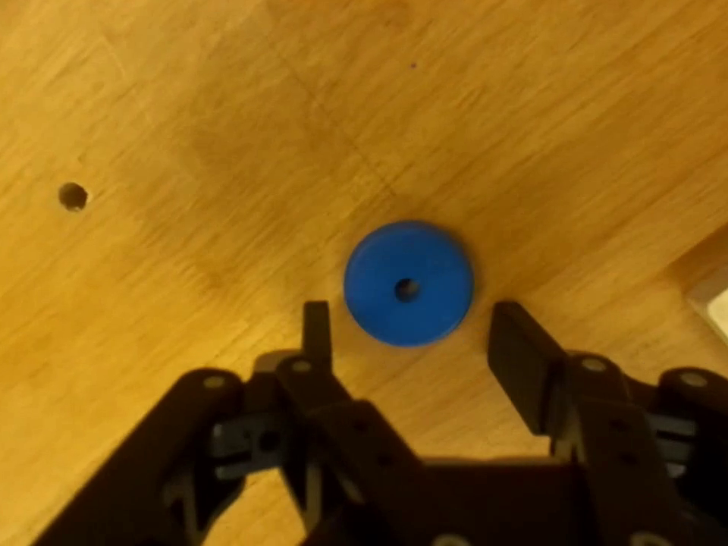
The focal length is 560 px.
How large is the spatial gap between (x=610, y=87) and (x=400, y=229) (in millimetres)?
68

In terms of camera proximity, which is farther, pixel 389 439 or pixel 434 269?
pixel 434 269

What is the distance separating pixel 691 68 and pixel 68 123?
0.595 ft

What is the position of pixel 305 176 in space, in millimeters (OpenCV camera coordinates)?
(-18, -30, 170)

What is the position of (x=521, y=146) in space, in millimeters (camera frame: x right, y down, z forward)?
(45, -36, 163)

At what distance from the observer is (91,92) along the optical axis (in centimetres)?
16.8

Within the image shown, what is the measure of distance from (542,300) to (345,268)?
61 millimetres

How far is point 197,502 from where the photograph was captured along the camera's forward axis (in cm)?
9.6

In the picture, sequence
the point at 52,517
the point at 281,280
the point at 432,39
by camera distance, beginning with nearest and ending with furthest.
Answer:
1. the point at 432,39
2. the point at 281,280
3. the point at 52,517

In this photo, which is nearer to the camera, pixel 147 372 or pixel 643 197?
pixel 643 197

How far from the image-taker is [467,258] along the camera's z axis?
16.9 centimetres

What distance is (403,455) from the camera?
8.9 cm

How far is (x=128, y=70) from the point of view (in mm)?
166

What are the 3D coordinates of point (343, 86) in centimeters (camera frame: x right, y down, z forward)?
(-0.6, -5.4, 16.2)

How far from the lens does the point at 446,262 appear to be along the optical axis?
16.6 centimetres

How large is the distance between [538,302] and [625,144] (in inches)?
1.98

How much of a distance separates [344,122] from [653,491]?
0.397ft

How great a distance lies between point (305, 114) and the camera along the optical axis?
0.542 ft

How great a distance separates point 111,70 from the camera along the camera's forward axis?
6.53 inches

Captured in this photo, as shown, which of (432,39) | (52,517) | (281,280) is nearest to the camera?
(432,39)

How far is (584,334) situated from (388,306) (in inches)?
2.39

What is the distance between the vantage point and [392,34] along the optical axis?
0.158 m

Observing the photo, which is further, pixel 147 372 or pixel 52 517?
pixel 52 517
